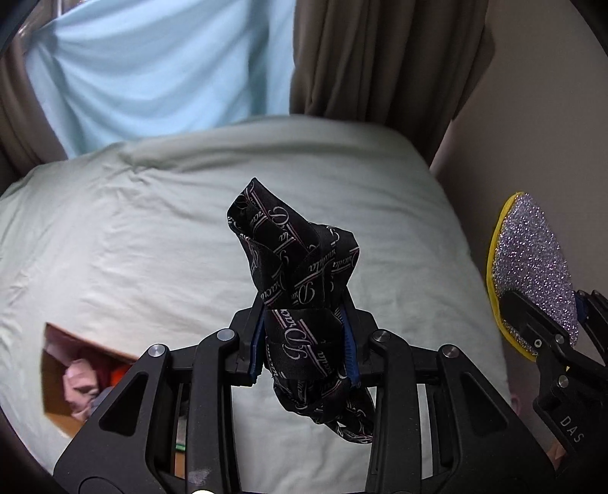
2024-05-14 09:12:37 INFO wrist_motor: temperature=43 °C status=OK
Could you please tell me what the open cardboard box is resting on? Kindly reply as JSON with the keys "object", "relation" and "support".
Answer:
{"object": "open cardboard box", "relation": "on", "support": "bed"}
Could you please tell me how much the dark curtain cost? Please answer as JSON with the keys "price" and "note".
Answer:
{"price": null, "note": "The price can't be told from the photo."}
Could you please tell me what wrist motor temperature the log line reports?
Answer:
The log line reports a wrist motor temperature of 43 °C.
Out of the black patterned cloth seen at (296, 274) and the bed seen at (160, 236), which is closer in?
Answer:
the black patterned cloth
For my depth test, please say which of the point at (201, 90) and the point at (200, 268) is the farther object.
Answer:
the point at (201, 90)
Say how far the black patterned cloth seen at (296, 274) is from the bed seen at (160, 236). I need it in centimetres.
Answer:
40.3cm
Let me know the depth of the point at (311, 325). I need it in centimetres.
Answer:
8.3cm
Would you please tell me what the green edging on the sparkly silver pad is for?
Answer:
The edging is yellow, not green.
